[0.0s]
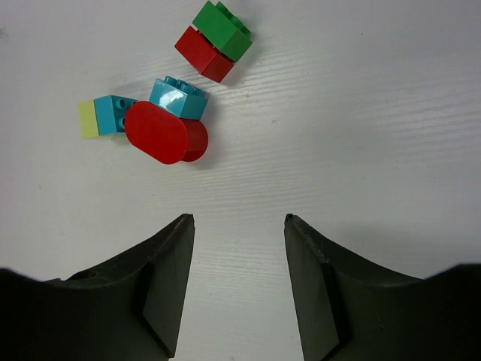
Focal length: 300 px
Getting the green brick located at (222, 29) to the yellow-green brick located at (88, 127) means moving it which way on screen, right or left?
left

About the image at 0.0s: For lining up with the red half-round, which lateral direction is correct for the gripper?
left

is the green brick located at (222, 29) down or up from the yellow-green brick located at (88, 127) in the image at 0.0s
up

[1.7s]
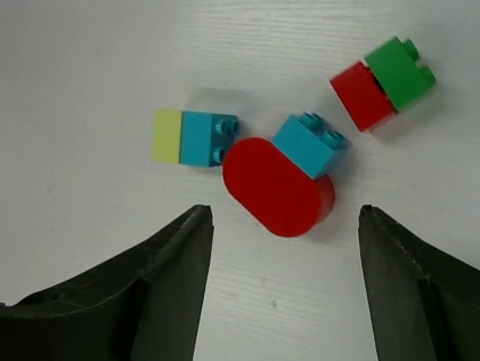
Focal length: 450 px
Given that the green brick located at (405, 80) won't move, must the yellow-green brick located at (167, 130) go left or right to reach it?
right

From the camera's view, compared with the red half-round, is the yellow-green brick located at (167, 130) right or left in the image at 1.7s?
left

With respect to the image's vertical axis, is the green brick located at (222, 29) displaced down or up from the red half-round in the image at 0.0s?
up

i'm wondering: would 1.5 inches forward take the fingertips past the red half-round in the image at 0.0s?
No

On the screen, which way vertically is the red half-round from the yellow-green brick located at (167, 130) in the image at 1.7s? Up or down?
down

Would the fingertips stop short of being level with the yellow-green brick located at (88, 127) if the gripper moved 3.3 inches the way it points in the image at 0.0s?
Yes

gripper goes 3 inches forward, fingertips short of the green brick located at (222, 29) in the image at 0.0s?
Yes

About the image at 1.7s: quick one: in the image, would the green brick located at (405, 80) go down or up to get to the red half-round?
down

